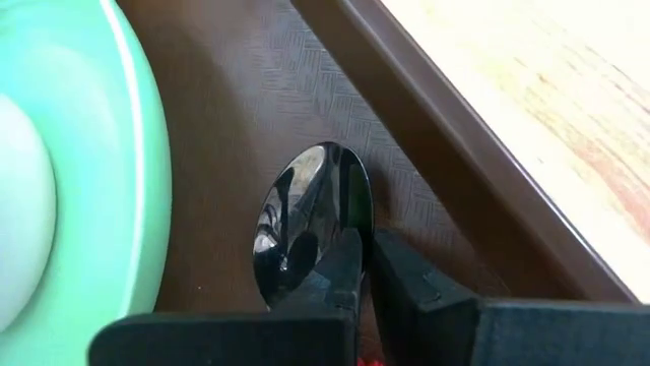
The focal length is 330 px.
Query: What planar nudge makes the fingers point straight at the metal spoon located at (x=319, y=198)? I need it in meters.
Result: 0.014 metres left, 0.010 metres up
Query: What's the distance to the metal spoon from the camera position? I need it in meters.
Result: approx. 0.115 metres
